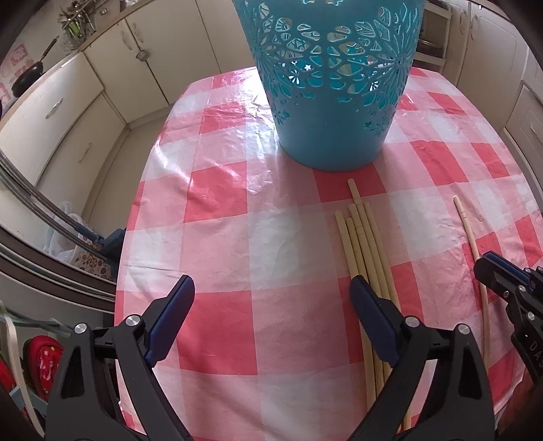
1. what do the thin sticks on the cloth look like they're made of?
they look like they're made of wood.
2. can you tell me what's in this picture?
a robot gripper is over a table covered with a checked cloth, with some thin sticks and a teal container with a cut-out pattern on it, and cabinets in the background.
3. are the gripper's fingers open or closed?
open
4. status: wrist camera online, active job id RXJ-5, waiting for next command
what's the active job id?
RXJ-5
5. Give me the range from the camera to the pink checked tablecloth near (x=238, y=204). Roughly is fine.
The pink checked tablecloth near (x=238, y=204) sits 0.16 m from the camera.
